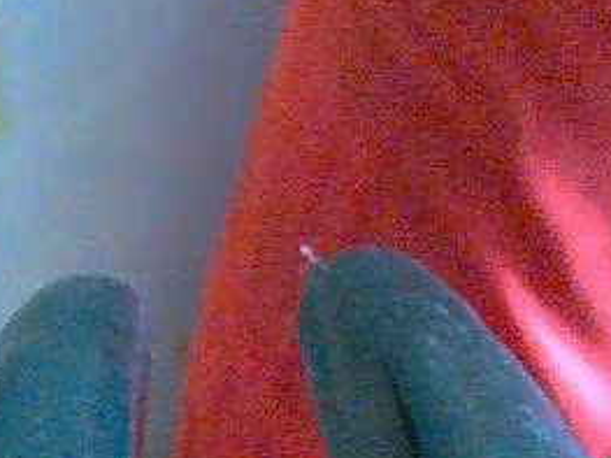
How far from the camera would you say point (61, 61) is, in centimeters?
44.2 centimeters.
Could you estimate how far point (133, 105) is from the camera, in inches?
18.5 inches.
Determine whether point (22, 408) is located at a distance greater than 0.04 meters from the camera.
Yes.
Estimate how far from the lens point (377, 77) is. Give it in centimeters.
33.0 centimeters.
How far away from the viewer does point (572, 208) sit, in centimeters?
34.1 centimeters.
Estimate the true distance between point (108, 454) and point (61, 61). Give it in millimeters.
404 millimeters.
